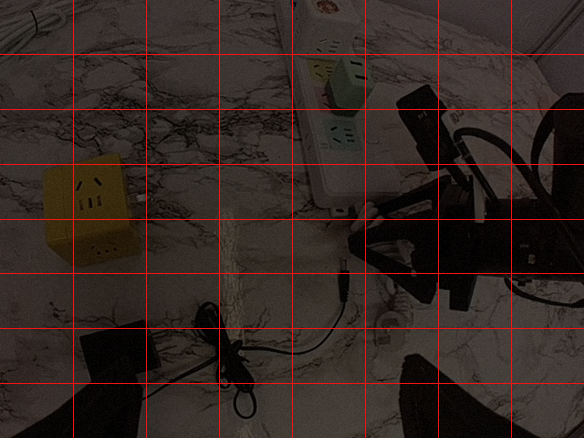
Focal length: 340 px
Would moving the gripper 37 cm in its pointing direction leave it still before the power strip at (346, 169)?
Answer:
no
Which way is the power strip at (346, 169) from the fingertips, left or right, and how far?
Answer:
6.8 cm to the right
